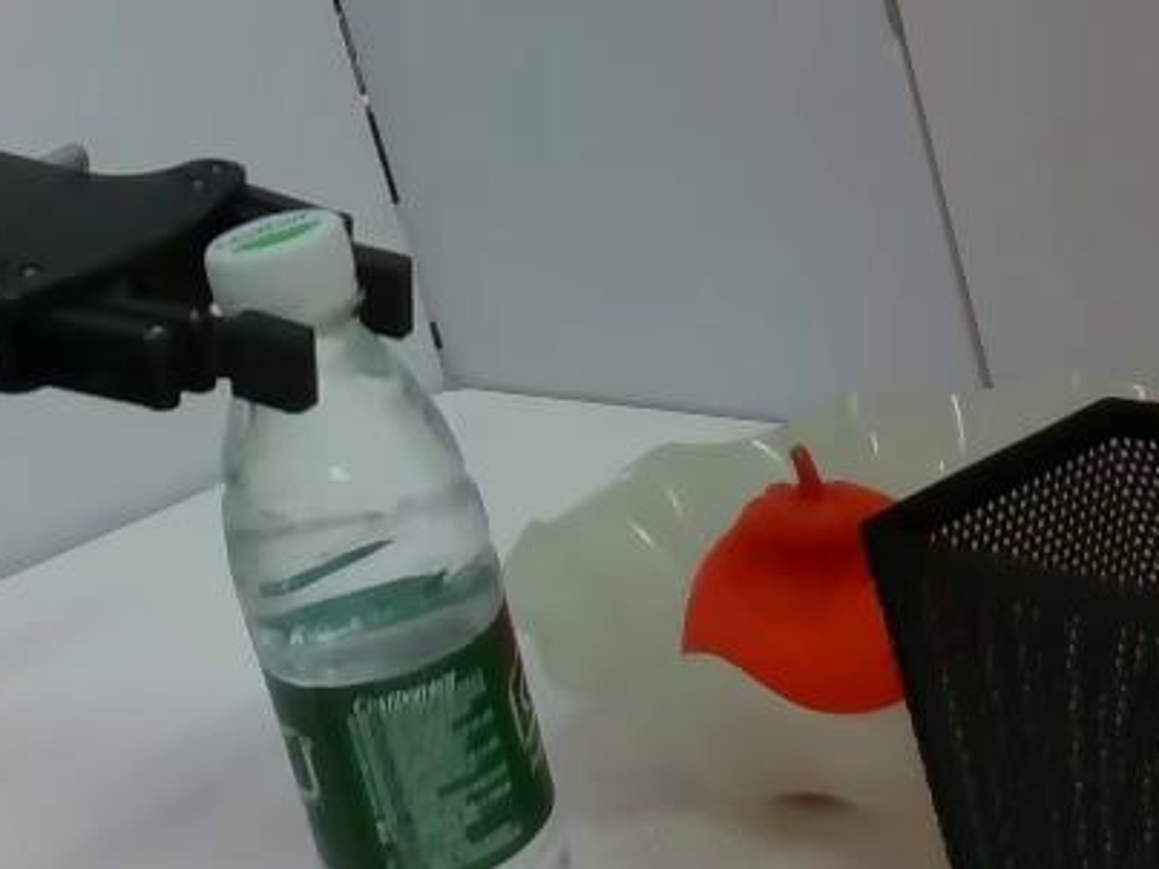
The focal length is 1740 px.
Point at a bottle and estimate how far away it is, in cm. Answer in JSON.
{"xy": [352, 510], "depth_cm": 38.7}
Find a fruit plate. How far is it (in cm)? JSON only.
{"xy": [602, 576], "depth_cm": 55.7}
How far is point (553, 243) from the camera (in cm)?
89.7
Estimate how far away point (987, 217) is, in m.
0.652
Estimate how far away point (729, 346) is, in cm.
80.6
